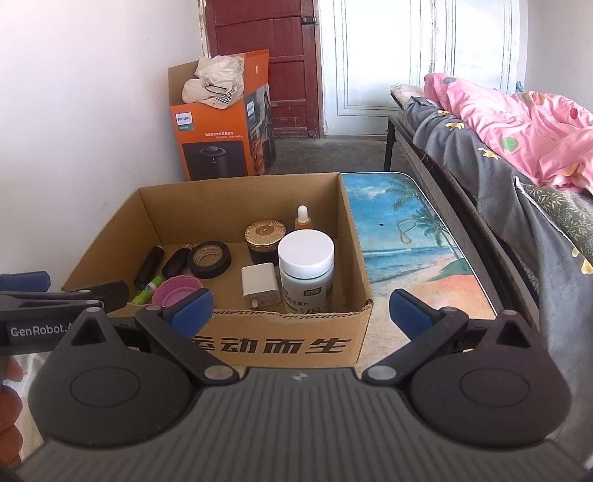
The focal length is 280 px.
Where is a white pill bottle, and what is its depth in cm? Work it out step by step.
Location: (305, 251)
Endpoints: (280, 271), (333, 271)
Apparent span = 333 − 280 = 53 px
Physical span ≈ 5.0 cm
Distance from the camera = focal length × physical span ÷ apparent span = 280 × 5.0 ÷ 53 = 26.4 cm
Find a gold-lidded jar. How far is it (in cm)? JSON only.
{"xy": [264, 235], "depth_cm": 38.2}
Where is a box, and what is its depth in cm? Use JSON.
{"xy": [231, 141], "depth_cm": 132.8}
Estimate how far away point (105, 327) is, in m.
0.063
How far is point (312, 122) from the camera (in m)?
2.029
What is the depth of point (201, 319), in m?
0.106
